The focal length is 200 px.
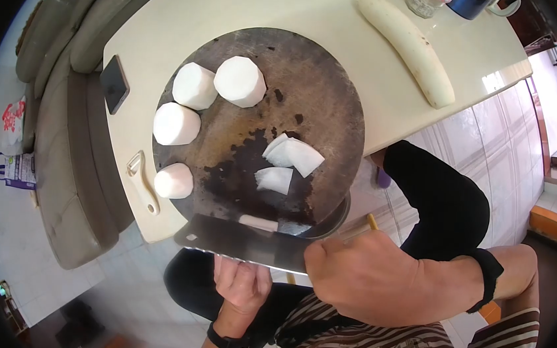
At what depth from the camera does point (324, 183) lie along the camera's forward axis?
0.246 meters

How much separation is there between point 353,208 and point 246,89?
665 millimetres

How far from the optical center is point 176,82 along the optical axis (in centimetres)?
22.6

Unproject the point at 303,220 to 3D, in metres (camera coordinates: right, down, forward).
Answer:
(0.031, 0.060, 0.254)

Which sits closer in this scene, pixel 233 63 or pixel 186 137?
pixel 233 63

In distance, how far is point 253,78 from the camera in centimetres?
20.6

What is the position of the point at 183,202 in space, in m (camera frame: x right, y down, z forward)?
(-0.145, 0.042, 0.284)

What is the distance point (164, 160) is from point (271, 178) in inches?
6.84

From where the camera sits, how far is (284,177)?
247 mm

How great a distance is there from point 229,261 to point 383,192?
0.693 metres

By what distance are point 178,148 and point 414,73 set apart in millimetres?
367

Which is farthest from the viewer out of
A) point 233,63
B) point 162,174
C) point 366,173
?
point 366,173

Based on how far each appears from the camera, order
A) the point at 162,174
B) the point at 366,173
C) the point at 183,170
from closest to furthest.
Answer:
the point at 162,174
the point at 183,170
the point at 366,173

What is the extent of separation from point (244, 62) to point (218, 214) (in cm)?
20.2

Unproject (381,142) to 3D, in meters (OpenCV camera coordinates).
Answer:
(0.148, -0.046, 0.265)

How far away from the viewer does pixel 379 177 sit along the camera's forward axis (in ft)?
2.333

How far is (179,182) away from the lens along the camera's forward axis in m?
0.252

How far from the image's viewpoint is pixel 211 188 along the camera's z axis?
0.272 meters

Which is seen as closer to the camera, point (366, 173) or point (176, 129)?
point (176, 129)

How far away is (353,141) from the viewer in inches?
9.16

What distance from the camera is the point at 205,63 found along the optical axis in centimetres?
25.5

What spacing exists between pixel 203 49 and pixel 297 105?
0.175m
